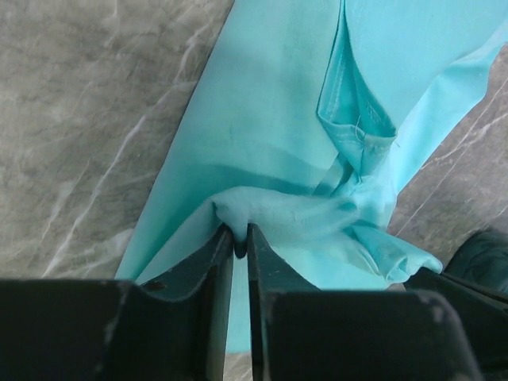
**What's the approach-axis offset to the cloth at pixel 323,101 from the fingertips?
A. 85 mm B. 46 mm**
A. 85 mm

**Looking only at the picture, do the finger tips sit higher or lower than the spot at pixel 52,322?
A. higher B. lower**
A. higher

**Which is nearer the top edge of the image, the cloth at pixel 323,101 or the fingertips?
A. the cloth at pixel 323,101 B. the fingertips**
A. the cloth at pixel 323,101

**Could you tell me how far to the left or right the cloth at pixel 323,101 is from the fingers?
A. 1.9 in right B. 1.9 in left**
A. 1.9 in right

